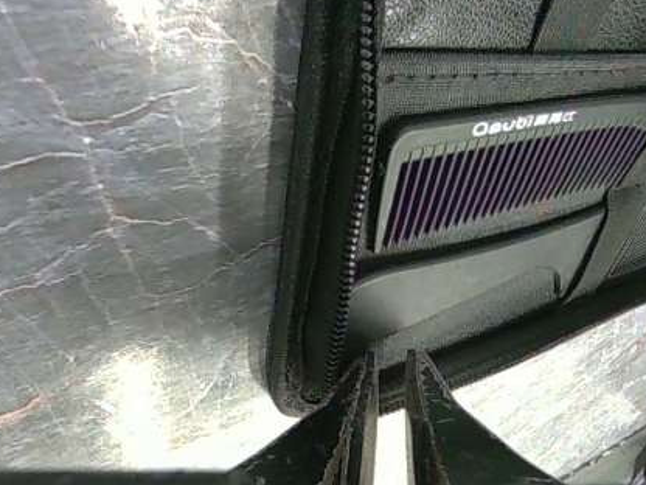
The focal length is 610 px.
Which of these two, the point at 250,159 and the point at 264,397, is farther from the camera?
the point at 264,397

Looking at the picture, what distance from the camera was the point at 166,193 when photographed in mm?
102

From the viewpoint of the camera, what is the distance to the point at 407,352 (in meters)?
0.145

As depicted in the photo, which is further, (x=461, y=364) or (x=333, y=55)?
(x=461, y=364)

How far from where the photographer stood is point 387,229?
0.126 meters

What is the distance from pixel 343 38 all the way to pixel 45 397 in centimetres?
8.0

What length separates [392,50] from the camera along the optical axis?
0.106 metres

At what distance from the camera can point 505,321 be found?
0.178 meters

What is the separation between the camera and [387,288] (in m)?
0.136

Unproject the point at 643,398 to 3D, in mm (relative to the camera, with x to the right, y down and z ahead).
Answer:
(199, 96, 351)

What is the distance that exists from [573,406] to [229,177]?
0.783 ft

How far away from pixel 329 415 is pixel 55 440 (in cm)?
5.5

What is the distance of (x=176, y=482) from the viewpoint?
3.4cm

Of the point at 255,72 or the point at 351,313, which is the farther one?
the point at 351,313

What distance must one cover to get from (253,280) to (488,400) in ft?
0.432

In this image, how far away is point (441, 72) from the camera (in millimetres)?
113

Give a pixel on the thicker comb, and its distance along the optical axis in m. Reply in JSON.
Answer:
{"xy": [511, 176], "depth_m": 0.137}

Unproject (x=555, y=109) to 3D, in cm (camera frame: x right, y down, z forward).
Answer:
(5.1, -3.0, 13.2)
